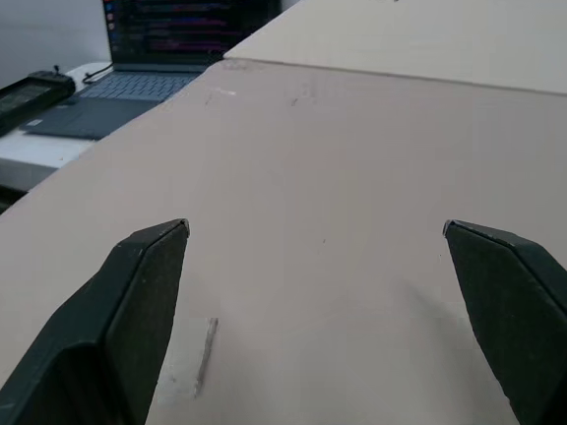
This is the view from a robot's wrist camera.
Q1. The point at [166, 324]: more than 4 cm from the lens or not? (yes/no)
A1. yes

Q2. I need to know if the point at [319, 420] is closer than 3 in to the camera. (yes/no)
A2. no

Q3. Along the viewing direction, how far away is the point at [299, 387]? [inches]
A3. It's roughly 4.3 in from the lens.

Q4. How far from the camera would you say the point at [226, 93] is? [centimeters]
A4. It's 28.2 cm away.

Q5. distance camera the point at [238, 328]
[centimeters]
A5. Close to 12.6 cm.

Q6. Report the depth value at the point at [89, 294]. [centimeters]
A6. About 6.5 cm.

